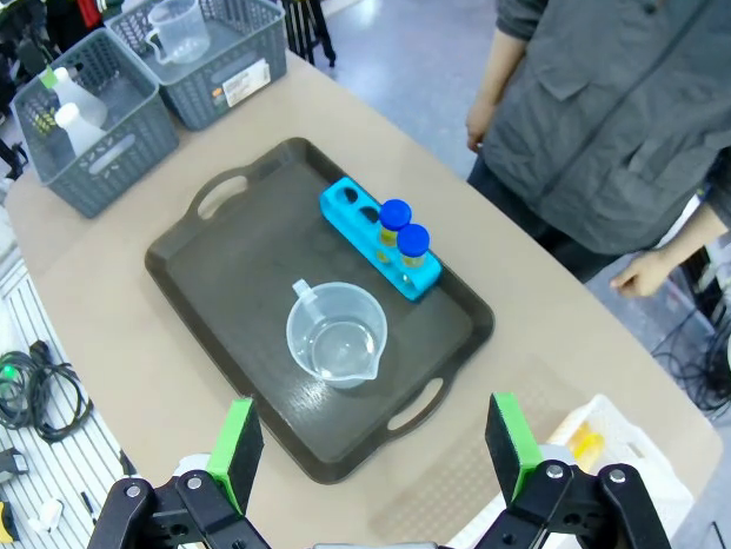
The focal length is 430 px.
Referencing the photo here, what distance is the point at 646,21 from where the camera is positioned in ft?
1.179

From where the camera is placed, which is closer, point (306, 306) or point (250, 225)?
point (306, 306)

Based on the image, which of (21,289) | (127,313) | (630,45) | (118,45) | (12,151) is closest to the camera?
(630,45)

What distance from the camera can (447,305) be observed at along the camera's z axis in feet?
1.721

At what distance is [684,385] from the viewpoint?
1.291 metres

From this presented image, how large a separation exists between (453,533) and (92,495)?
1.915ft

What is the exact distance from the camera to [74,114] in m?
0.498

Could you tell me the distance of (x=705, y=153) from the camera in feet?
1.343

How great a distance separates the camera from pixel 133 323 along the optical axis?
524 mm

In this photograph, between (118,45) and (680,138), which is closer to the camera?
(680,138)

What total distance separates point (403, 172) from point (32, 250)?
0.628 m

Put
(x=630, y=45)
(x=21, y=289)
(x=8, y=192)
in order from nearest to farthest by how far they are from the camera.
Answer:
1. (x=630, y=45)
2. (x=8, y=192)
3. (x=21, y=289)

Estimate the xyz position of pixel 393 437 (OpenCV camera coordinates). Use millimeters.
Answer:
(30, 176, 439)

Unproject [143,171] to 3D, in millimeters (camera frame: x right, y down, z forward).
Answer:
(-352, -165, 601)

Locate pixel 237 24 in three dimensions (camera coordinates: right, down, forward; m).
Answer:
(-0.250, -0.488, 0.709)

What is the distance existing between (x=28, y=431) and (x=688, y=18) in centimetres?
118.5

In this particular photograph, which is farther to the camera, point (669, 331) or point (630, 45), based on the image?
point (669, 331)

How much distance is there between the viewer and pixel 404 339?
50.9 centimetres

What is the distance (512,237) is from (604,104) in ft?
0.739

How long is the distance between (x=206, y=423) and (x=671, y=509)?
591mm

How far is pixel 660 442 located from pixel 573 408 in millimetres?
153

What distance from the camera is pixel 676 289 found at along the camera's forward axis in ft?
4.352

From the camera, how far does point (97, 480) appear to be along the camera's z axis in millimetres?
560
